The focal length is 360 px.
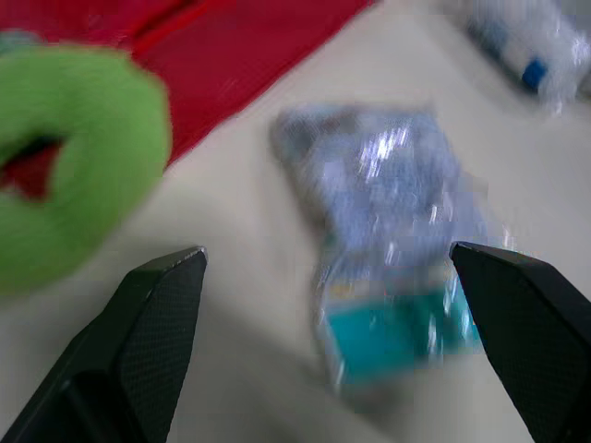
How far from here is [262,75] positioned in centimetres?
14.9

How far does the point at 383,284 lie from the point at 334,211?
2.8 cm

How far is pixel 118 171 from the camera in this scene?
0.304 feet

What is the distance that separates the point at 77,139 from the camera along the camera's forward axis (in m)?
0.090

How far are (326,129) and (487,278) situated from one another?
70 mm

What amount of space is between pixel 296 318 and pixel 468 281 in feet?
0.166

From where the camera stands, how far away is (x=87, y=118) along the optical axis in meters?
0.091

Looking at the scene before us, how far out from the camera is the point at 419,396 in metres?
0.109

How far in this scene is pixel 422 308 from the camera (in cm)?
11.4

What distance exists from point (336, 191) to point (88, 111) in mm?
72

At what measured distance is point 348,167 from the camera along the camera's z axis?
0.118 m

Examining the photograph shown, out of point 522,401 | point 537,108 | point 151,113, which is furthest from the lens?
point 537,108

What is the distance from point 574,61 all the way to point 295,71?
149mm

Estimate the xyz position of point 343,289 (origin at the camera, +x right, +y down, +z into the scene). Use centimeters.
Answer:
(1.4, 2.1, 11.1)

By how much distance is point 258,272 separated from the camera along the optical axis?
0.382 ft

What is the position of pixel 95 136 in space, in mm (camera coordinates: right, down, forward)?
(-50, -22, 90)

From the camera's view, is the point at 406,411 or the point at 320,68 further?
the point at 320,68

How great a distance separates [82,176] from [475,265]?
10.1cm

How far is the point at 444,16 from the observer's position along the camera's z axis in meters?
0.222

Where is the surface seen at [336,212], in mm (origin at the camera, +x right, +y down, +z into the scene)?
(12, -3, 112)

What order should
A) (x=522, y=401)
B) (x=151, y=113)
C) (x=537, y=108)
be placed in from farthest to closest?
(x=537, y=108)
(x=151, y=113)
(x=522, y=401)

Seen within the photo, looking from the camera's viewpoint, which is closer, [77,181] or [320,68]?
[77,181]
